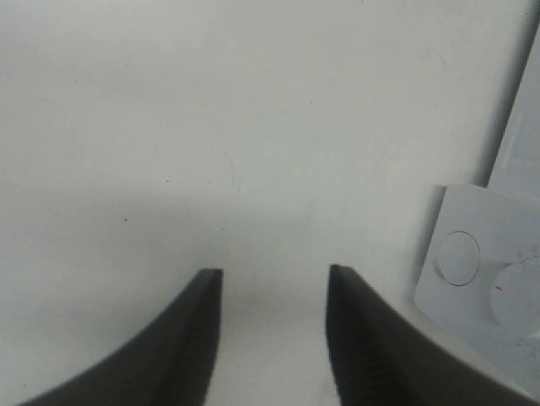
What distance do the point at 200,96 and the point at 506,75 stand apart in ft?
0.739

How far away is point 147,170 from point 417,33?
0.200 meters

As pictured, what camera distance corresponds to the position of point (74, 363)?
0.277m

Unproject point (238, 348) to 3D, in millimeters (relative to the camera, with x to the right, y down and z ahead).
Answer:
(-22, 100, 310)

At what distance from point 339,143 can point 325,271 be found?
3.63 inches

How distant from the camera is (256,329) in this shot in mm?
311

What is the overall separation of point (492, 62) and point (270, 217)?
0.197m

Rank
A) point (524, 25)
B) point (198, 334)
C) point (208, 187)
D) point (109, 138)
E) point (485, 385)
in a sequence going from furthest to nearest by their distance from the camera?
point (524, 25)
point (208, 187)
point (109, 138)
point (198, 334)
point (485, 385)

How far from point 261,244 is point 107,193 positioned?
103 mm

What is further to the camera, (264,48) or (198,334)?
(264,48)

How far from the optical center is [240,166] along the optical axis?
28.0cm

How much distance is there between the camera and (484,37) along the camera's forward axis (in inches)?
12.20

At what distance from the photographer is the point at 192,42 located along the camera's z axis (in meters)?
0.254

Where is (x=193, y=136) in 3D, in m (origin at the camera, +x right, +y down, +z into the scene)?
(-0.047, -0.040, 0.267)

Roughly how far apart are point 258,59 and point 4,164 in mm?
154

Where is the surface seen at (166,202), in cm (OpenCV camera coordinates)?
(-6.4, -0.1, 27.1)

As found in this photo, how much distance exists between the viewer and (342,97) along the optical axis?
0.289 metres

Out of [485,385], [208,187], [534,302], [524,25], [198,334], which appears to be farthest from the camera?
[524,25]

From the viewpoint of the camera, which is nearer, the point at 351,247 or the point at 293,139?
the point at 293,139

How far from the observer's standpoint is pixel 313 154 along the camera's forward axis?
0.293 meters

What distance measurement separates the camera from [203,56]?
257 mm

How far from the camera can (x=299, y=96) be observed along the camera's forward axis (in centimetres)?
28.1
